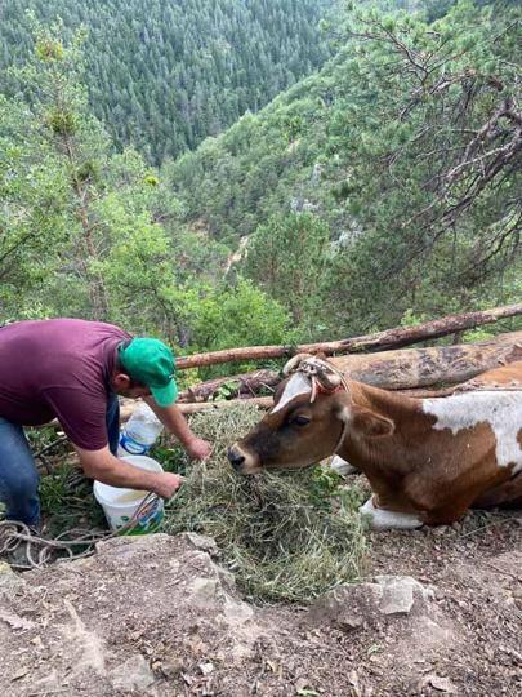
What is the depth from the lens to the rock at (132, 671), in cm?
221.3
